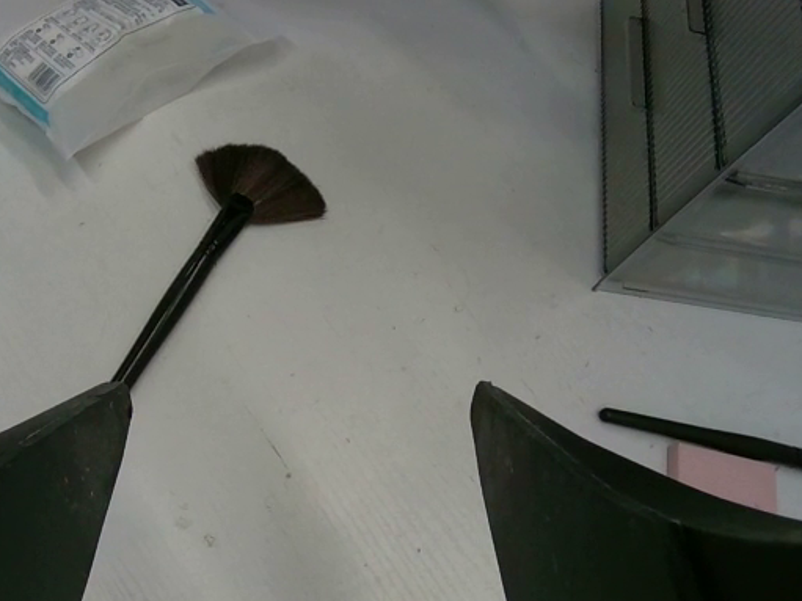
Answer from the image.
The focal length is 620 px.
Horizontal alignment with the thin brush located at (256,185) requires moving which way, left or right? Reply in plain English.
Hmm, left.
Guess how far the thin brush located at (256,185) is from the lens. Answer in centimetres. Reply in plain English.
Approximately 35.7 centimetres.
